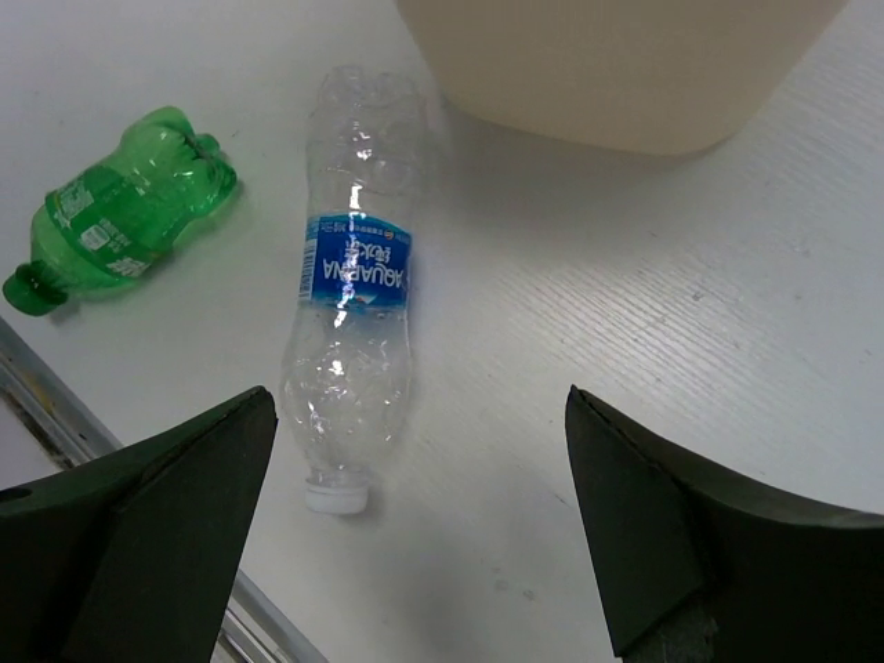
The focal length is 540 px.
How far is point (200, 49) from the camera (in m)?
0.36
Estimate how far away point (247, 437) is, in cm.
12.8
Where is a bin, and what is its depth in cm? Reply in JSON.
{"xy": [622, 71], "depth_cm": 21.5}
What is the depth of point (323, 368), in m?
0.28
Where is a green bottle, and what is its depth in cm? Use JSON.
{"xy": [125, 209], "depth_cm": 30.2}
